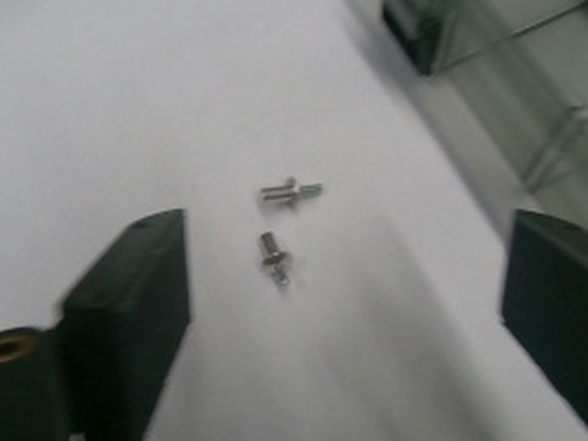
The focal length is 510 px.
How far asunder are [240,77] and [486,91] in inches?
3.16

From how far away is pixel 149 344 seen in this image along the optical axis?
7.5 centimetres

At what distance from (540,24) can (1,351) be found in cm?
17.3

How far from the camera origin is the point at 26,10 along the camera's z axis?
19.4cm

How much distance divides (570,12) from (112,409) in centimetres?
17.6

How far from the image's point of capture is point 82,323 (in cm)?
6.6

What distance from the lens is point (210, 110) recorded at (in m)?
0.169

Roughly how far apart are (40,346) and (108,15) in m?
0.159

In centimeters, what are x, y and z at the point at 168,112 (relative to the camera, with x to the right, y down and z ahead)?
(-4.2, -3.7, 17.1)

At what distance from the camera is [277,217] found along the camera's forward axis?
0.503 feet

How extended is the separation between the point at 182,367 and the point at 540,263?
3.85 inches

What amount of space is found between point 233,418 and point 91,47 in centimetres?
13.9

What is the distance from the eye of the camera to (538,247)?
87mm

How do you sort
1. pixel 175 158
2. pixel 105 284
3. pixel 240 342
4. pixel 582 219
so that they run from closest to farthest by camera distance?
pixel 105 284, pixel 582 219, pixel 240 342, pixel 175 158

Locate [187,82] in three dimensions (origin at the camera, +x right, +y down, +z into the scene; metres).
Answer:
(-0.037, -0.048, 0.175)

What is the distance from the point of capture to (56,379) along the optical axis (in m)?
0.061

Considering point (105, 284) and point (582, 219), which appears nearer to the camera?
point (105, 284)

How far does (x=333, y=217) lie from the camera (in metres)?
0.151

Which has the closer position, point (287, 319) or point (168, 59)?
point (287, 319)

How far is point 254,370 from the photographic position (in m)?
0.138

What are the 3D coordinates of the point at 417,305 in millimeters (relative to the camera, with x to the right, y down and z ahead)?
(34, 23, 139)

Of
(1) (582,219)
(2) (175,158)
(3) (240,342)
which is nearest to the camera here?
(1) (582,219)

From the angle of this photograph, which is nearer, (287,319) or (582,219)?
(582,219)
